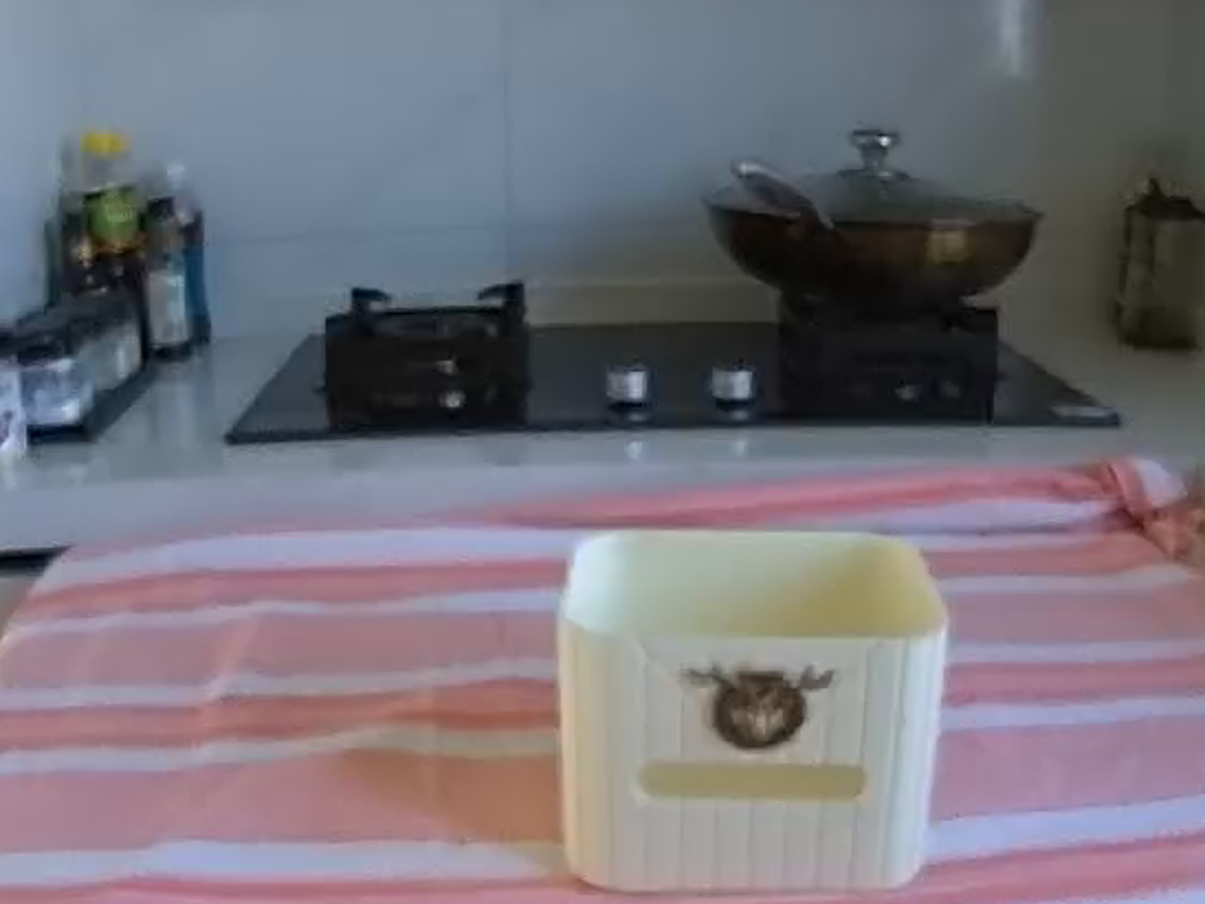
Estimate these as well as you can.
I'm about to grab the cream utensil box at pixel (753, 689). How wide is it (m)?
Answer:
That'd be about 0.157 m.
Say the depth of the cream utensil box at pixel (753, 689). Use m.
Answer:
0.547 m.
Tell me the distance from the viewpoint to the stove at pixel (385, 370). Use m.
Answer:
Maybe 1.188 m.
